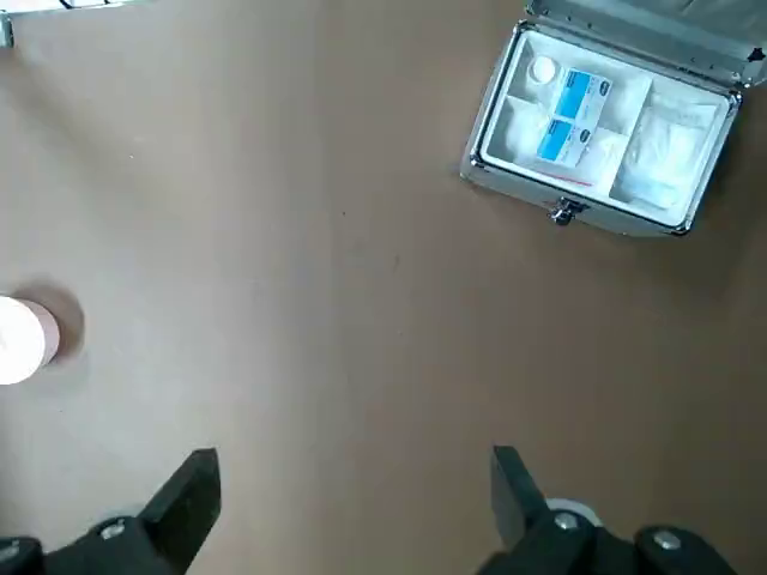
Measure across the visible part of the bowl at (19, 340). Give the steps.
Real size ≈ 10.4 cm
Opposite edges: (30, 301), (30, 376)
Apparent size = 376 - 301 = 75 px
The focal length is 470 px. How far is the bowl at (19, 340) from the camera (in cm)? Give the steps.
Distance from the camera = focal length * real size / apparent size = 470 * 10.4 / 75 = 65.2 cm
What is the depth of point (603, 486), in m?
0.638
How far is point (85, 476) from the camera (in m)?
0.676
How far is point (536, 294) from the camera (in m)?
0.618
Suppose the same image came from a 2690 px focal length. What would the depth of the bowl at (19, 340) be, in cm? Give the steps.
Distance from the camera = focal length * real size / apparent size = 2690 * 10.4 / 75 = 373.0 cm
